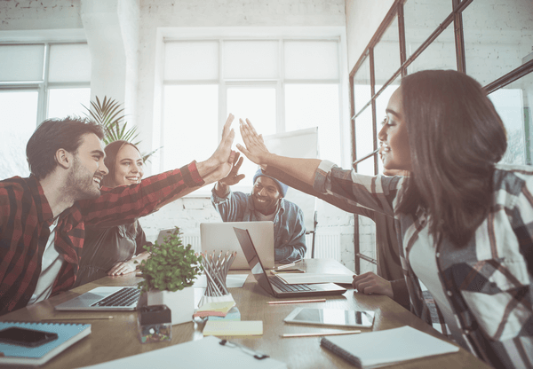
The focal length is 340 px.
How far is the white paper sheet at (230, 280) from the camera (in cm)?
132.7
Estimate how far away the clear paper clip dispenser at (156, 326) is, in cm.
68.5
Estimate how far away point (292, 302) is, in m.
1.01
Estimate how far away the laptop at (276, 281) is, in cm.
112.6
